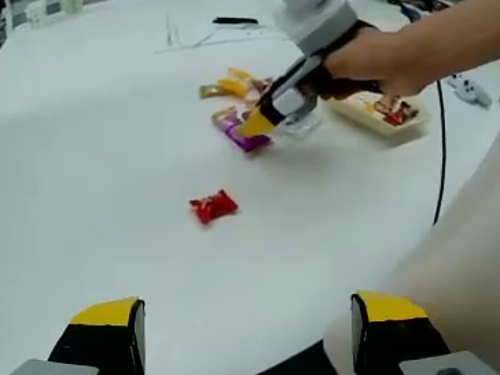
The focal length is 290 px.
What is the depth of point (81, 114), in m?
0.399
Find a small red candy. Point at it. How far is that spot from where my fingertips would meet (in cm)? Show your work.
Where the fingertips would meet: at (236, 275), depth ~ 12.4 cm
Small red candy: at (210, 208), depth ~ 29.0 cm
Ahead = object depth - fingertip depth = 29.0 - 12.4 = 16.6 cm
Right of the fingertips ~ -2.9 cm
Down from the fingertips ~ -0.5 cm
Straight-line distance = sqrt(ahead**2 + right**2 + down**2) = sqrt(16.6**2 + (-2.9)**2 + (-0.5)**2) = 16.9 cm
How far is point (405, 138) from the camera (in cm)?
42.5
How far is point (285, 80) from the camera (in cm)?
33.9
